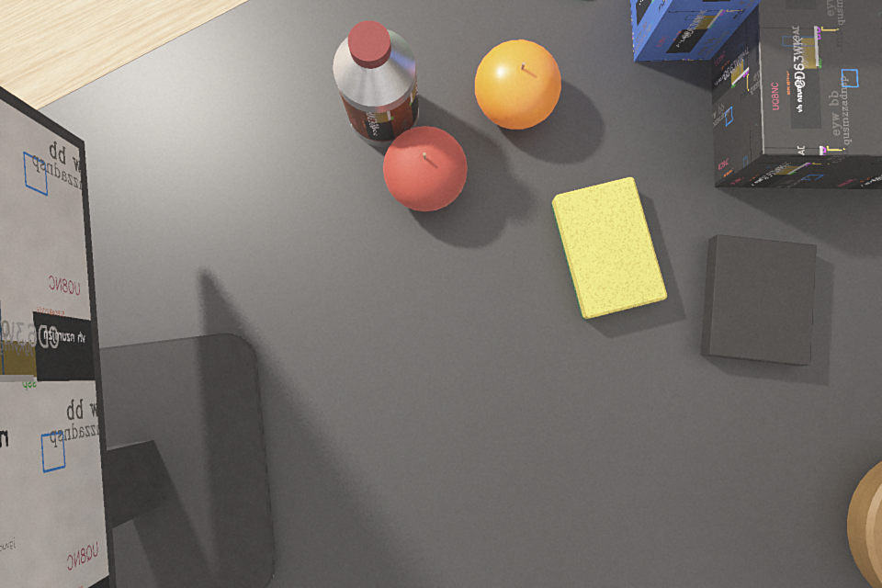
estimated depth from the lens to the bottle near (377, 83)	0.535 m
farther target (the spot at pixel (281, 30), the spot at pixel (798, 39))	the spot at pixel (281, 30)
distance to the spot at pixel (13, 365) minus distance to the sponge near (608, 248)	-0.211 m
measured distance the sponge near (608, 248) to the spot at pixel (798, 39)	0.214 m
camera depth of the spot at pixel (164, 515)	0.603 m
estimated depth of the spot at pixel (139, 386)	0.615 m
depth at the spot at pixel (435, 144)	0.584 m
